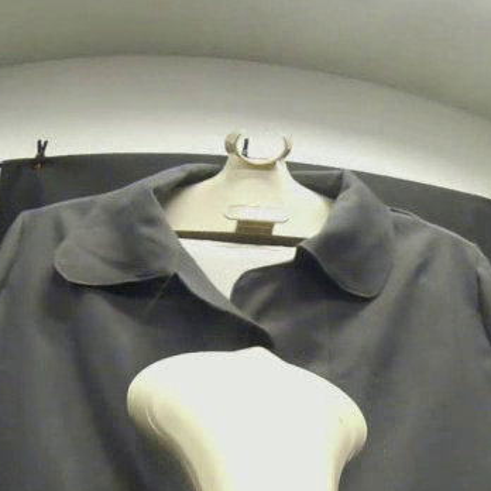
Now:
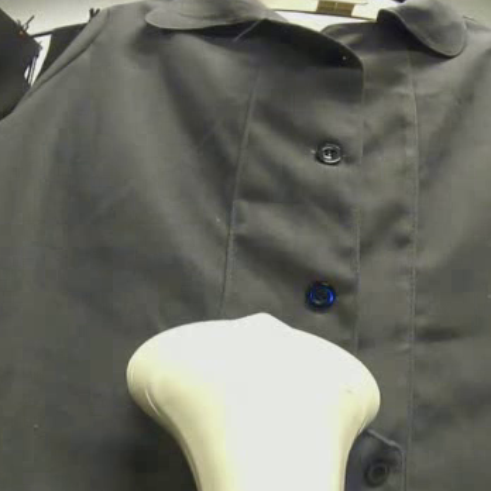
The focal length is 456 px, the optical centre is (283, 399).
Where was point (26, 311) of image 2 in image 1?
out of view
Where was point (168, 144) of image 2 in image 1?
[74, 458]
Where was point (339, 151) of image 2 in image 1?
hidden
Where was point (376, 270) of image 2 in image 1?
out of view
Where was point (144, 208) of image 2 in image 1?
out of view
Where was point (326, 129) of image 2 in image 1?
hidden
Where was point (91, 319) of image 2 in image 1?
out of view
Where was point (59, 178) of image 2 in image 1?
out of view
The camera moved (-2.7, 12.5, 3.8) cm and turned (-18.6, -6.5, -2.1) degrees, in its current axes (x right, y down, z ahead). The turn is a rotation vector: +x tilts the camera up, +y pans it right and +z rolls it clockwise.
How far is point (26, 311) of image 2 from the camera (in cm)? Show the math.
Match in image 1: out of view, so can't triangulate
Depth by eye ≈ 20.7 cm
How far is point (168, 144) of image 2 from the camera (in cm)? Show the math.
Match in image 1: (74, 458)
Lens distortion: too large to triangulate
Depth by eye ≈ 22.0 cm
